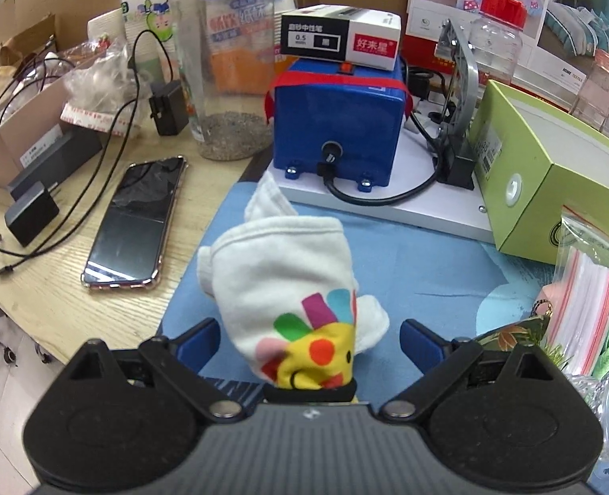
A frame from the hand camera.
Operator: Which is at a greater distance from the camera, pixel column 290, row 2 or pixel column 397, row 204? Reply in plain English.
Robot: Pixel column 290, row 2 is further away.
Operator: Quick check: how far is pixel column 438, row 181 from the white sock @ column 281, row 276, in cm? Reply in plain English.
Robot: I'd say 19.7 cm.
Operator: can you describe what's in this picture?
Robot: a black gripper is at a cluttered table with a white cloth item in front of it, plus a phone, a blue box-shaped device with a cable, a green box and various packages and cables.
Operator: Can you tell how far the white sock @ column 281, row 276 is from the camera, in cm? Reply in plain English.
Robot: 11.5 cm.
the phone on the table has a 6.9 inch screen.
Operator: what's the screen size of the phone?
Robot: 6.9 inches
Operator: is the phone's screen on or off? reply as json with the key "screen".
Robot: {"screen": "off"}
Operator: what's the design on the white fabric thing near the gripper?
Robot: a smiling yellow face with colourful petals
